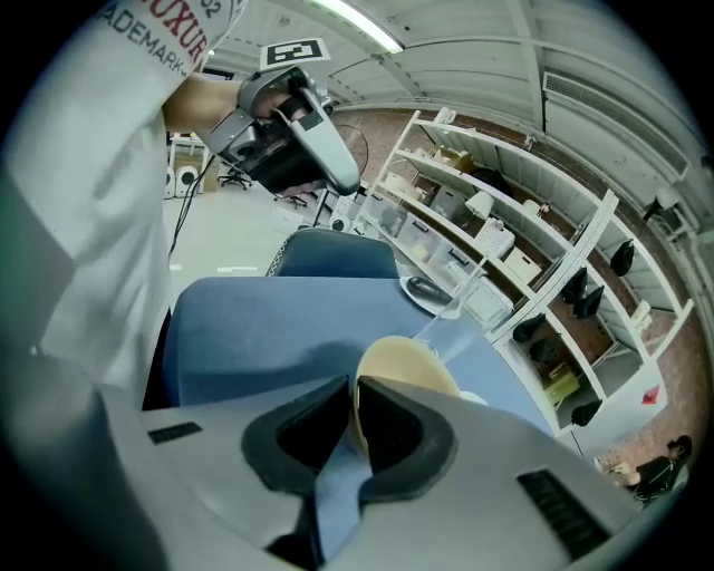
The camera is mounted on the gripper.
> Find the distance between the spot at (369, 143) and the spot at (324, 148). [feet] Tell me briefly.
11.7 ft or so.
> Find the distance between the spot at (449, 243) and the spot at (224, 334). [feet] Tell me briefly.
4.5 ft or so.
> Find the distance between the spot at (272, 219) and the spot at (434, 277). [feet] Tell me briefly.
6.2 ft or so.
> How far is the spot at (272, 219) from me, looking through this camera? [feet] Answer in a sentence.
Its depth is about 5.9 ft.
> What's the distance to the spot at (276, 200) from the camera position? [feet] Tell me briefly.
Roughly 8.7 ft from the viewpoint.
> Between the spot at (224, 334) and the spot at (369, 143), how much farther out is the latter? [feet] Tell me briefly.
Just about 7.9 ft.
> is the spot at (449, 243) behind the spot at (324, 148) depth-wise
Yes.
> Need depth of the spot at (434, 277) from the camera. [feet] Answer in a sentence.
The camera is 4.4 ft from the spot at (434, 277).
